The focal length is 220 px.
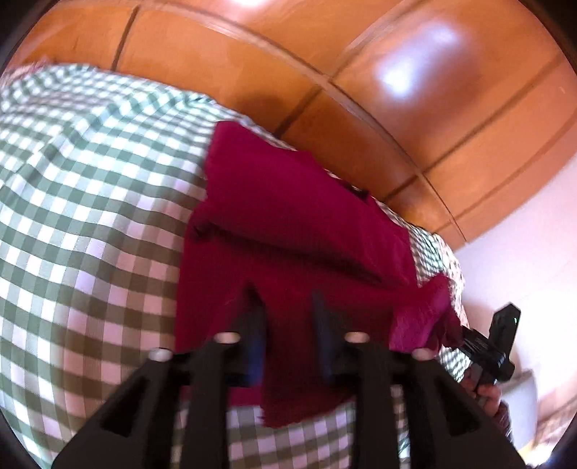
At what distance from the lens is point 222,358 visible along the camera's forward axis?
6.4cm

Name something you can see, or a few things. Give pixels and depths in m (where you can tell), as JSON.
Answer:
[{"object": "magenta garment", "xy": [289, 216], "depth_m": 0.221}, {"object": "green-and-white checked cloth", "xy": [89, 216]}, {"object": "wooden panelled wall", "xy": [361, 89], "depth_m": 0.354}, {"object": "white wall", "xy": [523, 271]}]

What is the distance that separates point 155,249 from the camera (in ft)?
0.513

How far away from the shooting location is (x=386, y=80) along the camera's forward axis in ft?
1.089

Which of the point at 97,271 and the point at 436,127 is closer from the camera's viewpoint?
the point at 97,271

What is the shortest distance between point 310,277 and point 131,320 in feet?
0.557

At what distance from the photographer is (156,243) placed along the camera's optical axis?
0.521 ft

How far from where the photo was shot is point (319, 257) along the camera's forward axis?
0.236 meters

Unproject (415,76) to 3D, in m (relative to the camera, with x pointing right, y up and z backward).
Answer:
(0.256, 0.324, -0.315)

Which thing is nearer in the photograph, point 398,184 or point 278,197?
point 278,197

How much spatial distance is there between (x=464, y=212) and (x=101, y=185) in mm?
1066

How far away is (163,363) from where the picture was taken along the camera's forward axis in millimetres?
59

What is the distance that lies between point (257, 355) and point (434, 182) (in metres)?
0.711

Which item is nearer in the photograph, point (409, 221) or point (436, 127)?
point (436, 127)

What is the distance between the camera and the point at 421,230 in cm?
72.6

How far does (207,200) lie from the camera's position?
0.189 m

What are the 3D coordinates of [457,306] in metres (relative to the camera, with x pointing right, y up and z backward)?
(0.694, -0.289, -0.685)
